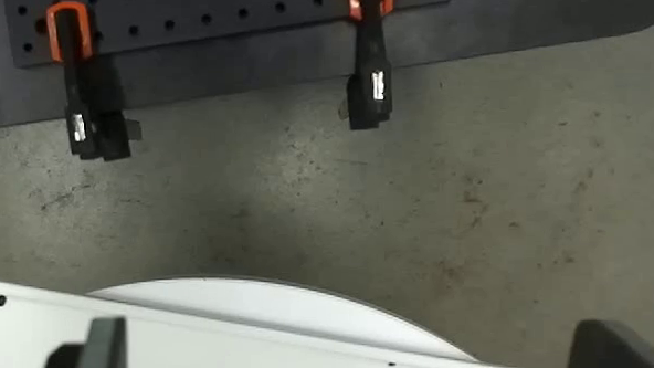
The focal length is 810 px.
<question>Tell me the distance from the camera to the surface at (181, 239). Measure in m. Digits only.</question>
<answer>1.63</answer>
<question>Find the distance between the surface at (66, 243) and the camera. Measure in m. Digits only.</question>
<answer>1.61</answer>
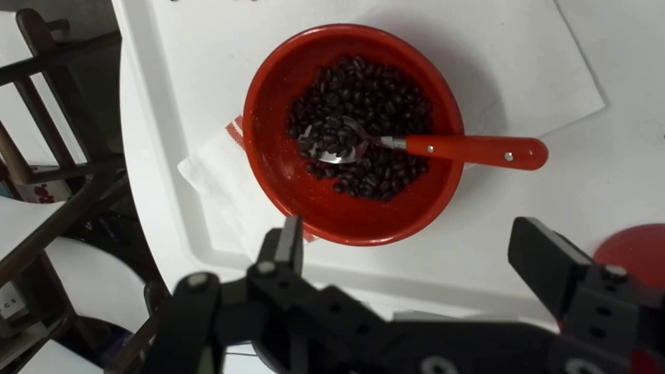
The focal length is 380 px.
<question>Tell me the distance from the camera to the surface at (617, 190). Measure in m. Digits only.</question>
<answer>0.27</answer>
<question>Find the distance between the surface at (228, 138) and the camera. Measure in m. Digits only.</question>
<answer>0.37</answer>
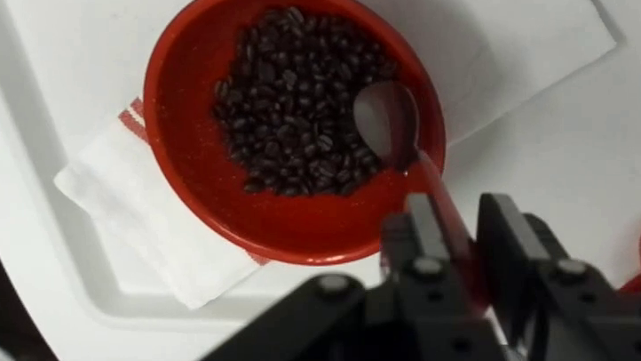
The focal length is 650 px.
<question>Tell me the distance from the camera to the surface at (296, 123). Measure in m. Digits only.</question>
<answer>0.37</answer>
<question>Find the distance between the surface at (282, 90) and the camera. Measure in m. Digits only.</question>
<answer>0.37</answer>
